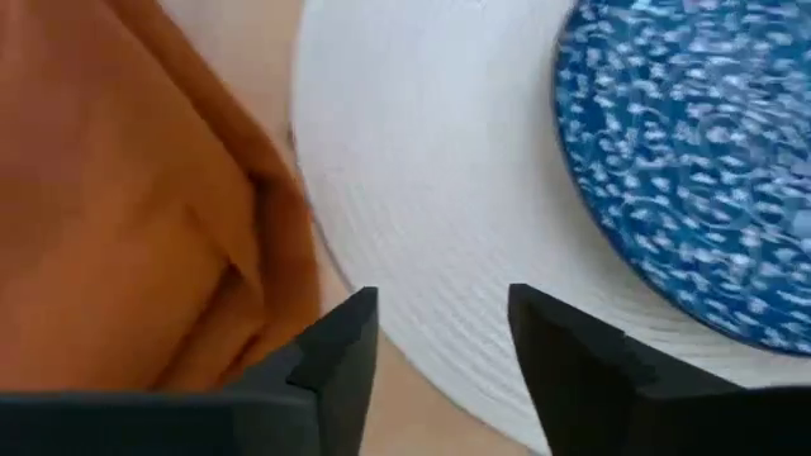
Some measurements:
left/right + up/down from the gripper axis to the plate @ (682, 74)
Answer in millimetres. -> right 134 millimetres, up 61 millimetres
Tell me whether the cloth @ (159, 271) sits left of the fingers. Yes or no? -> yes
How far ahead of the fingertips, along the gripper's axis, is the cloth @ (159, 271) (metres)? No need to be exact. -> roughly 0.05 metres
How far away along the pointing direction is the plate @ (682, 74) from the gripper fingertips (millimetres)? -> roughly 134 millimetres
